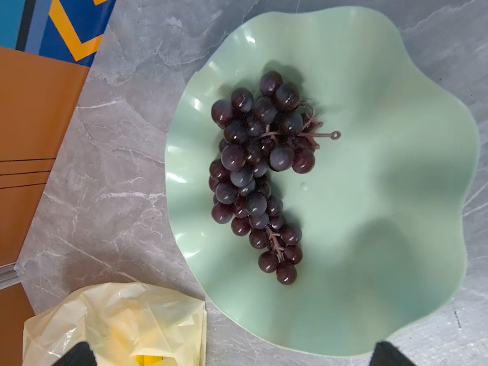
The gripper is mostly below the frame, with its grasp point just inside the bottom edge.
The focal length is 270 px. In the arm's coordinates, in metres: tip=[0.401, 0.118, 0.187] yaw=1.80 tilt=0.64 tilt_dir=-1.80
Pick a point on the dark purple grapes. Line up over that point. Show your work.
Dark purple grapes: pixel (256, 166)
Spot straight below the gripper: (348, 234)
Gap right in the image ≈ -0.066 m
Gap up in the image ≈ 0.051 m
Image right, in the arm's axes = (cos(yaw), sin(yaw)) = (cos(1.80), sin(1.80)) = (-0.227, 0.974)
Image up, in the arm's axes = (-sin(yaw), cos(yaw)) = (-0.974, -0.227)
Move = gap right × image right + gap up × image up = -0.066 × (-0.227, 0.974) + 0.051 × (-0.974, -0.227) = (-0.035, -0.076) m
New position = tip + move = (0.401, 0.118) + (-0.035, -0.076) = (0.366, 0.042) m
Length of the move = √((-0.035)² + (-0.076)²) = 0.084 m
Lined up before the move (within 0.02 m)? 0.084 ≥ 0.02, so no
